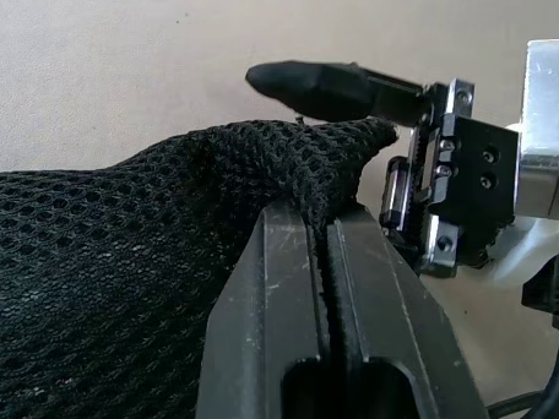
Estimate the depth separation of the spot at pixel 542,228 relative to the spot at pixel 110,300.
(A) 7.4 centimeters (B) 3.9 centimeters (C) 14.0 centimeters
B
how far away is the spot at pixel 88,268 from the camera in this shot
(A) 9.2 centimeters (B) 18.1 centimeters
A
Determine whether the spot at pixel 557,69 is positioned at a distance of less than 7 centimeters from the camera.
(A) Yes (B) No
B
